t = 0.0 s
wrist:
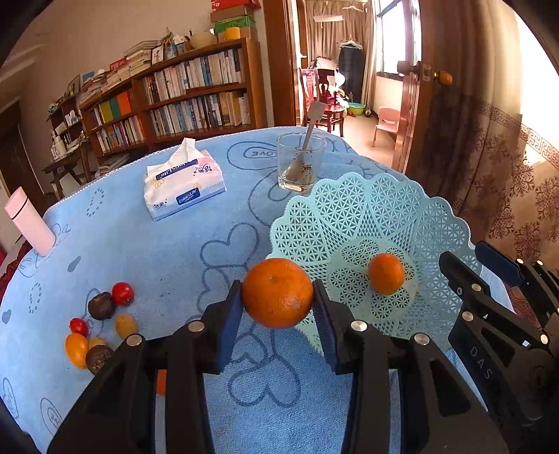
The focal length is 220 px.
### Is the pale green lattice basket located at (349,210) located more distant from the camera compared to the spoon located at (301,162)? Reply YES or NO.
NO.

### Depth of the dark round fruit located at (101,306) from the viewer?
The camera sees the dark round fruit located at (101,306) at a depth of 172 millimetres.

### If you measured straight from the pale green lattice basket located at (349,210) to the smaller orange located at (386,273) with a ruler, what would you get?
From the pale green lattice basket located at (349,210) to the smaller orange located at (386,273) it is 97 millimetres.

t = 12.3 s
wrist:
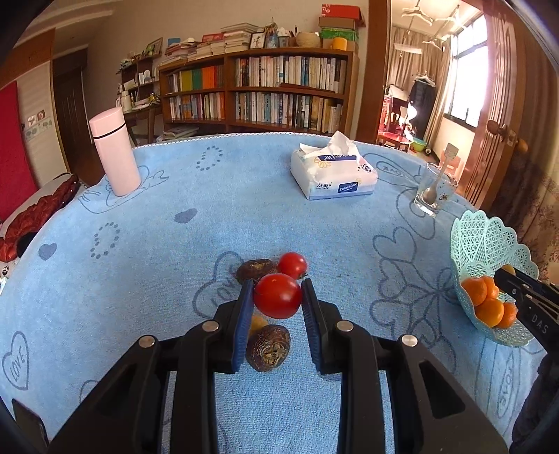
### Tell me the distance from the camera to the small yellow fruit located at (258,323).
Seen from the camera, the small yellow fruit located at (258,323) lies at a depth of 161 millimetres.

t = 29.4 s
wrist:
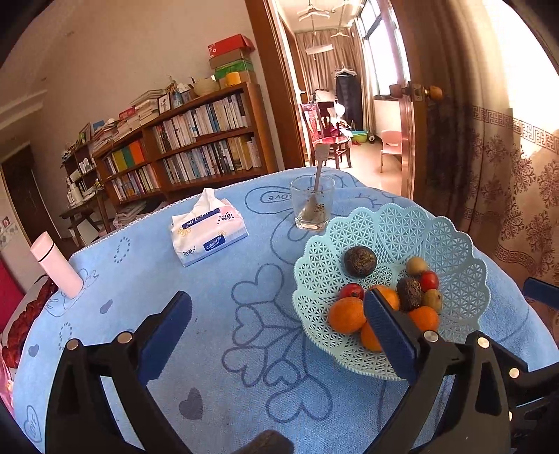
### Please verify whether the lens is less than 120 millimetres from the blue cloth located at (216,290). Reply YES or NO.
NO.

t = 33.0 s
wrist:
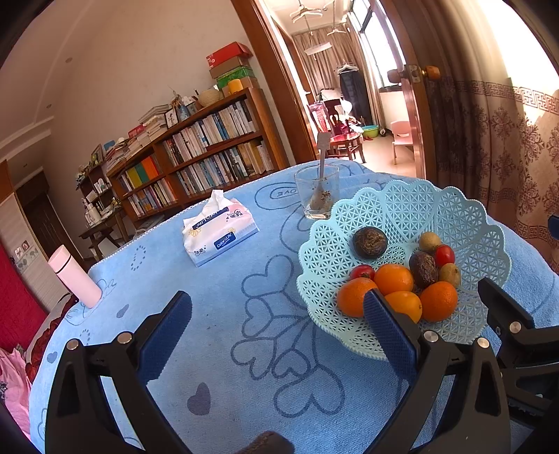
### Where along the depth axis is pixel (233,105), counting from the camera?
The depth of pixel (233,105) is 1090 millimetres.

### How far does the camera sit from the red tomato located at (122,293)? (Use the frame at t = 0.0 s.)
The camera sees the red tomato located at (122,293) at a depth of 189 millimetres.

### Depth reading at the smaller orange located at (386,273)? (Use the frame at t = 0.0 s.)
The smaller orange located at (386,273) has a depth from the camera of 172 millimetres.

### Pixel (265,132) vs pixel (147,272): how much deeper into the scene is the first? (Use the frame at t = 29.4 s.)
Relative to the camera, pixel (265,132) is deeper than pixel (147,272) by 823 millimetres.

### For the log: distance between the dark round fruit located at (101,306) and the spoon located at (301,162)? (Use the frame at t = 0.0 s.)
The dark round fruit located at (101,306) and the spoon located at (301,162) are 315 millimetres apart.

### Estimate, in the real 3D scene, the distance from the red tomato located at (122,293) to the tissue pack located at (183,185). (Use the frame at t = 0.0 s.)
The straight-line distance between the red tomato located at (122,293) and the tissue pack located at (183,185) is 174 millimetres.

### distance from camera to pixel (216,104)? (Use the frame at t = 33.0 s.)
From where the picture was taken, pixel (216,104) is about 1038 millimetres away.

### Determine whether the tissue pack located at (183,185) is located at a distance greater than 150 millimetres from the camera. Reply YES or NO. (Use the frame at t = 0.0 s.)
YES.

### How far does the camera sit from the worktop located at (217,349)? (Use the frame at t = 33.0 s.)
The scene depth at the worktop located at (217,349) is 205 millimetres.

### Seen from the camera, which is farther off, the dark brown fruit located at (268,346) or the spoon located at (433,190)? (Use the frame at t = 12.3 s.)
Between the dark brown fruit located at (268,346) and the spoon located at (433,190), the more distant from the lens is the spoon.

